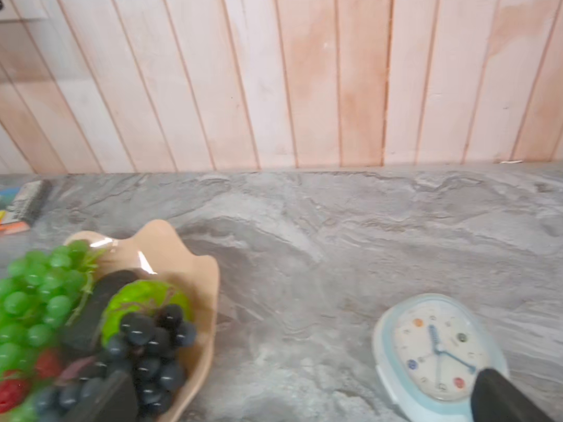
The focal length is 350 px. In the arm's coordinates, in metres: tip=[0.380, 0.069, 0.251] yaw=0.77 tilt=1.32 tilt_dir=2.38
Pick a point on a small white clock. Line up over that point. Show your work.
Small white clock: at (435, 348)
Spot straight below the gripper: below the picture
Gap right in the picture ~ 0.093 m
Gap up in the picture ~ 0.105 m
Picture right, in the arm's axes = (cos(yaw), sin(yaw)) = (cos(0.77), sin(0.77)) = (0.718, 0.696)
Picture up, in the arm's axes = (-sin(yaw), cos(yaw)) = (-0.696, 0.718)
Move = gap right * picture right + gap up * picture up = 0.093 * (0.718, 0.696) + 0.105 * (-0.696, 0.718) = (-0.006, 0.140) m
New position = tip + move = (0.380, 0.069) + (-0.006, 0.140) = (0.374, 0.209) m
Length of the move = sqrt((-0.006)**2 + 0.140**2) = 0.140 m
Lined up before moving (within 0.02 m)? 0.140 >= 0.02, so no
